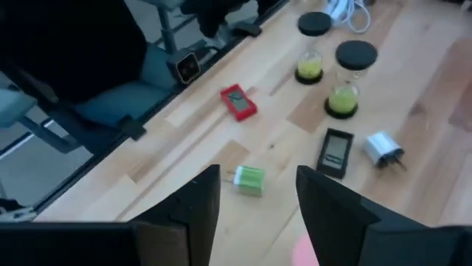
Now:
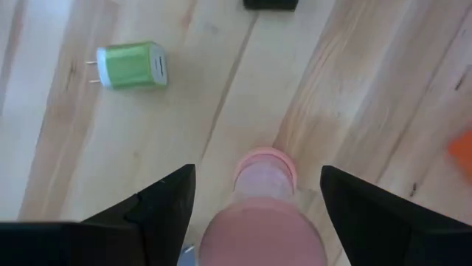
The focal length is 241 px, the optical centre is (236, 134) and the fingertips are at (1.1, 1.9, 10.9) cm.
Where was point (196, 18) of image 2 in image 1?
[288, 168]
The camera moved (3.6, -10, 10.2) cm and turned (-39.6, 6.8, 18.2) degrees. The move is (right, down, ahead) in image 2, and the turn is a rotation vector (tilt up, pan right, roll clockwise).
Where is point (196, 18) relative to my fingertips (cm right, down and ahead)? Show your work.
Match in image 1: (288, 168)
Lens distortion: small
With the camera's turn undone = (288, 168) rotated by (39.6, -6.8, -18.2) degrees = (244, -28)
Disparity in x = 244 - 196 = 48 px
Pixels from centre = 244 - 236 = 8 px
Depth = (focal length × move right - pixels from centre × move ahead) / disparity = (241 × 3.6 - 8 × 10.2) / 48 = (867.6 - 81.6) / 48 = 786 / 48 = 16.4 cm
Right of the camera = (x - centre x) × depth / focal length = (196 - 236) × 16.4 / 241 = -2.7 cm
Down from the camera = (y - centre y) × depth / focal length = (18 - 134) × 16.4 / 241 = -7.9 cm
From the fingertips = (right, down, depth) - fingertips = (-2.7, -7.9, 16.4) - (1.1, 1.9, 10.9) = (-3.8, -9.8, 5.5) cm
Between the fingers? no
